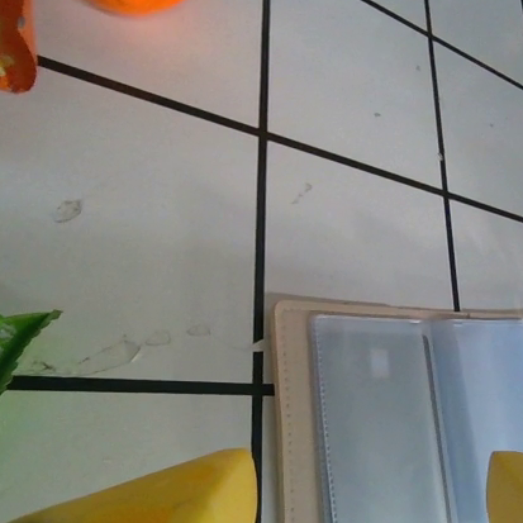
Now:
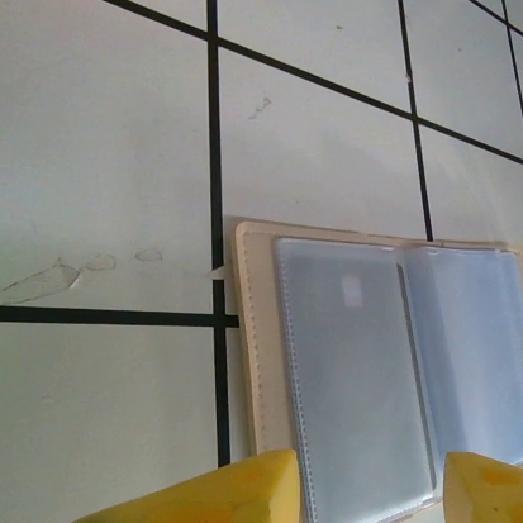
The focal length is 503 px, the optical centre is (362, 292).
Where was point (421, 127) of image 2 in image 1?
[451, 201]
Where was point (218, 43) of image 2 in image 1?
[267, 138]
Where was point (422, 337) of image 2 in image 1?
[445, 406]
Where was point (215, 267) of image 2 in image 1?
[256, 340]
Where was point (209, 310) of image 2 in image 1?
[249, 380]
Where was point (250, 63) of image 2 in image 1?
[294, 154]
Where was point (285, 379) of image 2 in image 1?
[314, 445]
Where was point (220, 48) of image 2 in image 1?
[269, 142]
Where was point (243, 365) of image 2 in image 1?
[277, 431]
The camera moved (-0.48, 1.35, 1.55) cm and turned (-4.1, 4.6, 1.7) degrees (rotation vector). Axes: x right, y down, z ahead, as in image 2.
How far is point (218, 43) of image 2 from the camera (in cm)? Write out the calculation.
Match in image 1: (267, 138)
Lens distortion: small
Corrected for the turn = (267, 138) rotated by (4.1, -4.6, -1.7) degrees = (216, 98)
Parallax in y = 98 − 43 = 55 px
Pixels from centre = 98 − 292 = -194 px
Depth = (focal length × move down − pixels from centre × move ahead) / parallax = (503 × 1.35 − (-194) × 1.55) / 55 = (679.05 − (-300.7)) / 55 = 979.75 / 55 = 17.8 cm
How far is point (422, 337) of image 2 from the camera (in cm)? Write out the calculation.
Match in image 1: (445, 406)
Lens distortion: small
Corrected for the turn = (445, 406) rotated by (4.1, -4.6, -1.7) degrees = (406, 366)
Parallax in y = 366 − 337 = 29 px
Pixels from centre = 366 − 292 = 74 px
Depth = (focal length × move down − pixels from centre × move ahead) / parallax = (503 × 1.35 − 74 × 1.55) / 29 = (679.05 − 114.7) / 29 = 564.35 / 29 = 19.5 cm
